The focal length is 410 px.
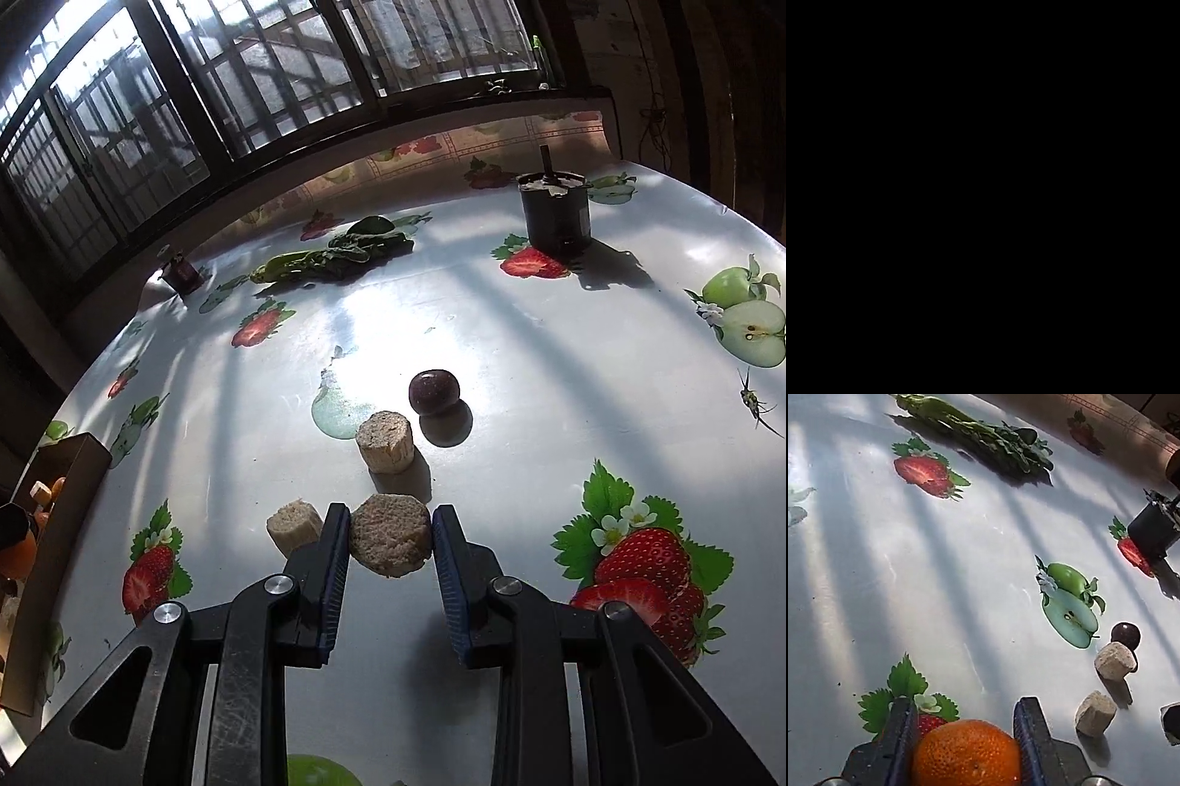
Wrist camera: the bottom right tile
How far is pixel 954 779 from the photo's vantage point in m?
0.092

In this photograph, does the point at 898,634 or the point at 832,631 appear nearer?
the point at 832,631

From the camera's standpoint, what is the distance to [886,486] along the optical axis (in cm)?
32.1

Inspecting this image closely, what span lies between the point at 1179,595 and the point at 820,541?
0.407m

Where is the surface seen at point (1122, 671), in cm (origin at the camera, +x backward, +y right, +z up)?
(-29.9, 10.7, -6.2)

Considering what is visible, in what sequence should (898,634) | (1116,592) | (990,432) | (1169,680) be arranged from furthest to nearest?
(990,432)
(1116,592)
(1169,680)
(898,634)

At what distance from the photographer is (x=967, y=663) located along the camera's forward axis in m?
0.254

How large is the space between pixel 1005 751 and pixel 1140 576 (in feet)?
1.265

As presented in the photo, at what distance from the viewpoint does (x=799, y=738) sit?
0.176 meters

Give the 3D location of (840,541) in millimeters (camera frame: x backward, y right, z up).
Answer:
(-263, -96, 33)

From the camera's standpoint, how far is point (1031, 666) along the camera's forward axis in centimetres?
27.9

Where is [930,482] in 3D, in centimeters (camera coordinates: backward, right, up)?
(-35.3, -4.7, 9.6)

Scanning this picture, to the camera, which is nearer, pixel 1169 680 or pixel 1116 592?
pixel 1169 680

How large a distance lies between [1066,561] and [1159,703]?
0.155 m

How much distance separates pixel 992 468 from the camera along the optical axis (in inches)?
16.56

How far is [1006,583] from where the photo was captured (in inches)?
12.53

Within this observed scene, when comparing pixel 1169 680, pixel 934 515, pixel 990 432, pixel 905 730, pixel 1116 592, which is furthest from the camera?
pixel 990 432

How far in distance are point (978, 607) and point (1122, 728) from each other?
0.142 metres

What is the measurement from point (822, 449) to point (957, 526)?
134 mm

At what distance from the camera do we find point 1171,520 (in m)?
0.444

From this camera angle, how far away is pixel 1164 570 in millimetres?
484

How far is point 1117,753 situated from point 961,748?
0.701 feet

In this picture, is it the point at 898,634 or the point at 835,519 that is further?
the point at 835,519
